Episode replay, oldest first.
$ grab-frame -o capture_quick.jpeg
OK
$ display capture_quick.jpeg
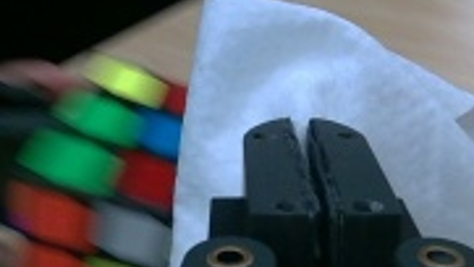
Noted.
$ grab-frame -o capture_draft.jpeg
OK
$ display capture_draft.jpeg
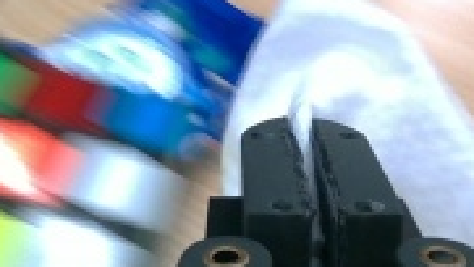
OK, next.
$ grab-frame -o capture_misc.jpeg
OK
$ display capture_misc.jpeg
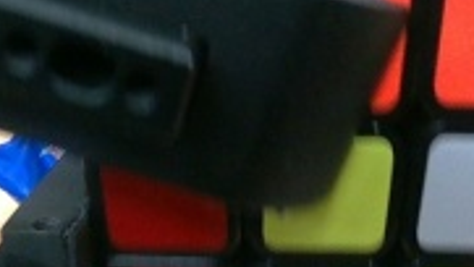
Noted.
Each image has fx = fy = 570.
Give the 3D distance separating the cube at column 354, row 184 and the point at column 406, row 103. 12 millimeters.
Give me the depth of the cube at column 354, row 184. 69 millimeters.
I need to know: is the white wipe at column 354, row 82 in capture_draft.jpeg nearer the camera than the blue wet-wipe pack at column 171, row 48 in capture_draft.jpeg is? Yes.
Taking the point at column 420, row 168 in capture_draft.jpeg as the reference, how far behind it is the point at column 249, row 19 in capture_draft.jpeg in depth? 220 millimeters.
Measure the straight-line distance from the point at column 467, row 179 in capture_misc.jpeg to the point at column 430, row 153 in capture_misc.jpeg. 6 millimeters.
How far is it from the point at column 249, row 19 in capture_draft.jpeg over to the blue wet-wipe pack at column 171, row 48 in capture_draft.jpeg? 54 millimeters.
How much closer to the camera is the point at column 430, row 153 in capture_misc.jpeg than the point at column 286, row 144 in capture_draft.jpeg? 27 millimeters.
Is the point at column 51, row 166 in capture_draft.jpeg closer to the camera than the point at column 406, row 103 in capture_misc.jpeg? No.
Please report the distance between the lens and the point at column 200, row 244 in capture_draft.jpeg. 72 millimeters.
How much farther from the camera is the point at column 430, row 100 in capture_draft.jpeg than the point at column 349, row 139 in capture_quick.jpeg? 35 millimeters.
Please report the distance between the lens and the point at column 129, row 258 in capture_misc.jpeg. 75 millimeters.
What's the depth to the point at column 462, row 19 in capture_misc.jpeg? 61 millimeters.
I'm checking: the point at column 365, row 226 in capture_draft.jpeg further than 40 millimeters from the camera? Yes.
